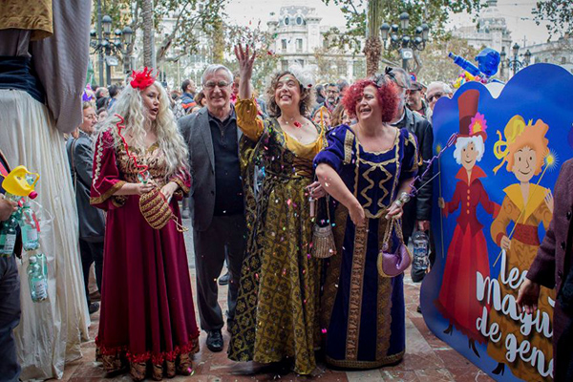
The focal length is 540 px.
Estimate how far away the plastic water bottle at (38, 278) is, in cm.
311.5
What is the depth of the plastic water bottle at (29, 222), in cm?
303.0
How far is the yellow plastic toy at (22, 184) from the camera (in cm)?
265.8
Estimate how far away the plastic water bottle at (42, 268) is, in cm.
318.8
